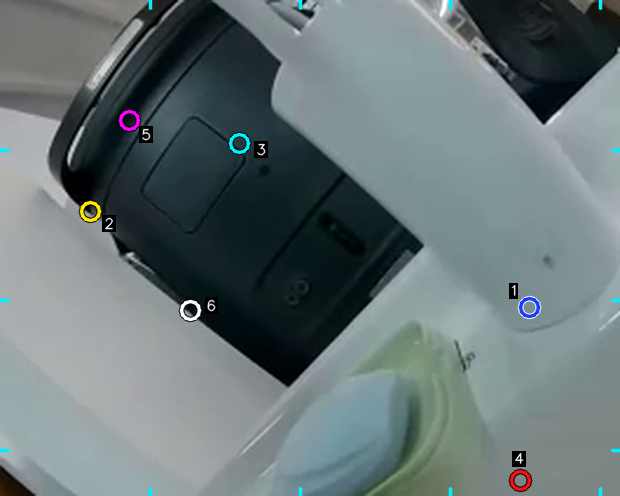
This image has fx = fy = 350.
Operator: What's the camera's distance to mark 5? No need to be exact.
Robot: about 59 cm
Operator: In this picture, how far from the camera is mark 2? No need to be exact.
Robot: about 64 cm
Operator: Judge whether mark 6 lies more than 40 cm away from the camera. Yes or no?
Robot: yes
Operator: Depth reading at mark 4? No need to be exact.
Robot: about 9 cm
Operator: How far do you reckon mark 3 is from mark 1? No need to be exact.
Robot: about 53 cm
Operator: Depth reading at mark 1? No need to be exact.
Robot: about 10 cm
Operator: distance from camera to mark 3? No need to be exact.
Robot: about 57 cm
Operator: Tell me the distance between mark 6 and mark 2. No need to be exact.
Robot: about 27 cm
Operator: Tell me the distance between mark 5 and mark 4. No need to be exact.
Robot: about 69 cm
